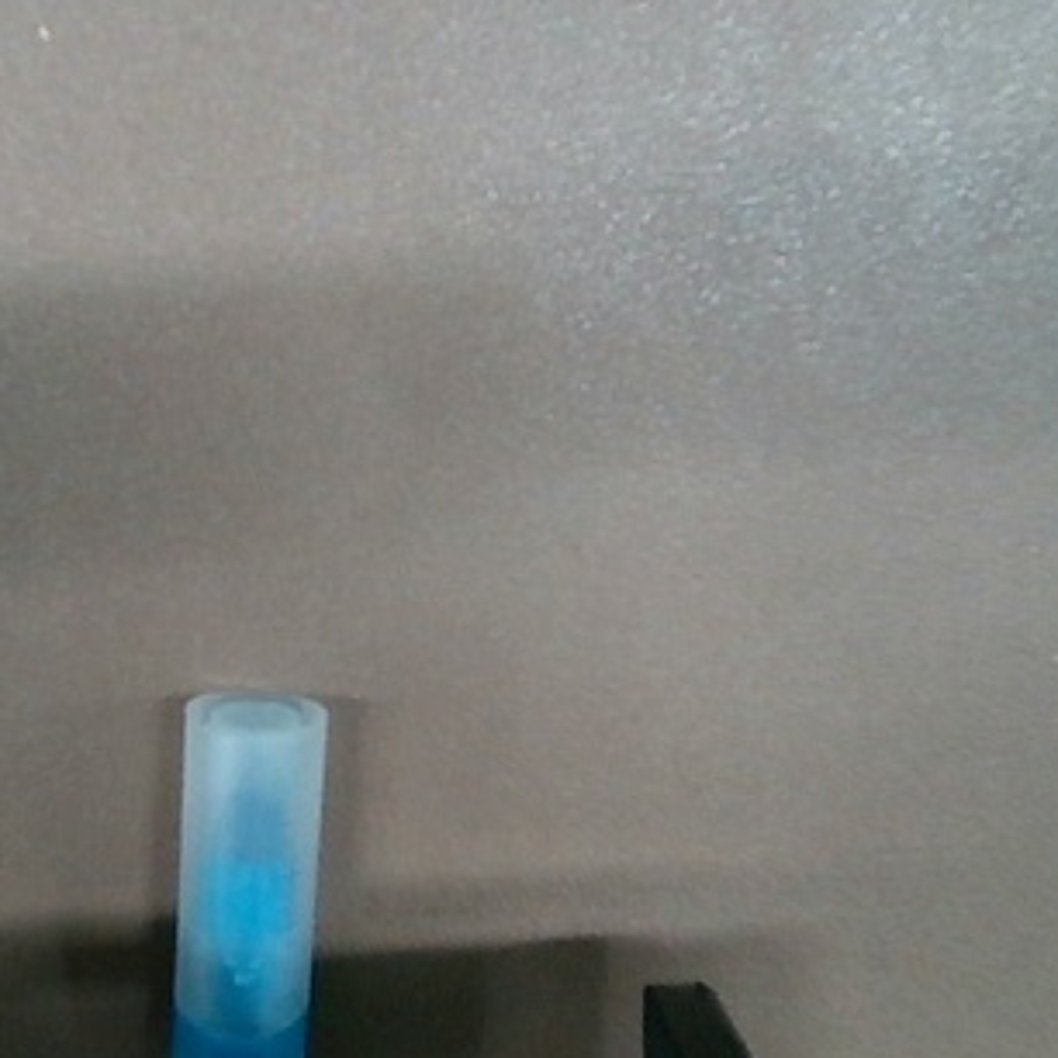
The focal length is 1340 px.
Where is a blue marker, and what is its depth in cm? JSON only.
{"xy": [250, 810], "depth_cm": 14.2}
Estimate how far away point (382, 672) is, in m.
0.145
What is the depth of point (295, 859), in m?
0.143
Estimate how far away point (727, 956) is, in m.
0.152
